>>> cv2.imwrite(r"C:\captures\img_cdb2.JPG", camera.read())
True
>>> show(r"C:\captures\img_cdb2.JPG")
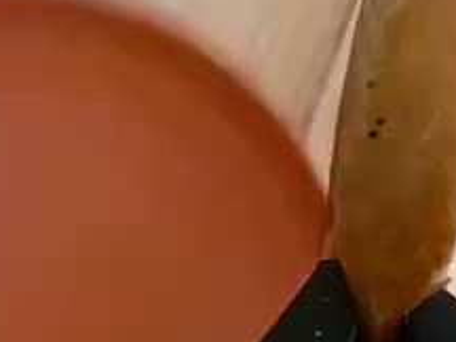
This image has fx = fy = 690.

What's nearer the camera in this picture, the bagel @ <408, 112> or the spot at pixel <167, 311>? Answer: bagel @ <408, 112>
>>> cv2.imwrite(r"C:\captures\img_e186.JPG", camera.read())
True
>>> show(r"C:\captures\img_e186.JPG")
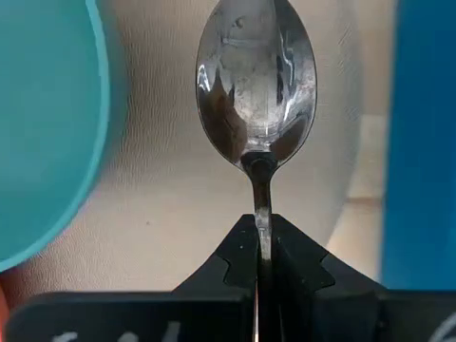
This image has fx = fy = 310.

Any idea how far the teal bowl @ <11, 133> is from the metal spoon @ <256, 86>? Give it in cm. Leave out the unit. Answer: 14.0
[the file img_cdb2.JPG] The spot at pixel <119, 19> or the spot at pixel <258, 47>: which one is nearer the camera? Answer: spot at pixel <119, 19>
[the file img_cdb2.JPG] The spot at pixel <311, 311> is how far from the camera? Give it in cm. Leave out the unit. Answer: 8.5
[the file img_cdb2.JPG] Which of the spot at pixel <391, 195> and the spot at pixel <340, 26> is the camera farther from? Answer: spot at pixel <340, 26>
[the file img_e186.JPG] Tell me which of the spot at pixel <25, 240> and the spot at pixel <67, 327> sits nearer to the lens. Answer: spot at pixel <67, 327>
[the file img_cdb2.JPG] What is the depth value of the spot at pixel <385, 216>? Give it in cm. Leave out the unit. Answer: 9.0
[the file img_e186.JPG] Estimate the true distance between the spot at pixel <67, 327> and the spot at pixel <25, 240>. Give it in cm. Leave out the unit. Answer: 12.0
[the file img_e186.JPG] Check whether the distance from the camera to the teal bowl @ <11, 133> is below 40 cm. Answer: yes
